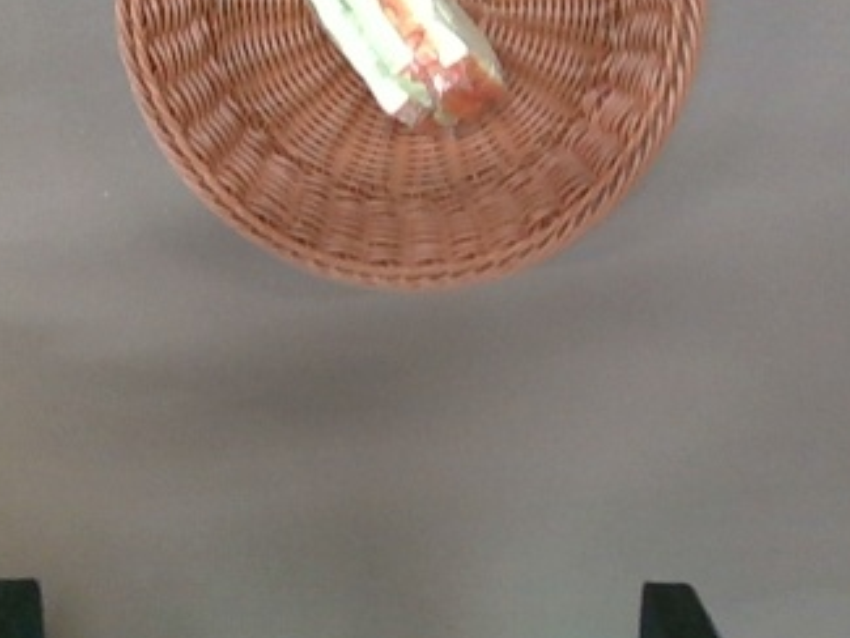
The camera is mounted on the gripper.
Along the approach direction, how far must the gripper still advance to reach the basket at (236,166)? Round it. Roughly 40 centimeters
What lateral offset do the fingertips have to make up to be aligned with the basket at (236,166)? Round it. Left by 9 centimeters
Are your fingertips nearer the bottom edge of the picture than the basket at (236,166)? Yes
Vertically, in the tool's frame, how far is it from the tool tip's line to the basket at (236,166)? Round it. Up by 4 centimeters
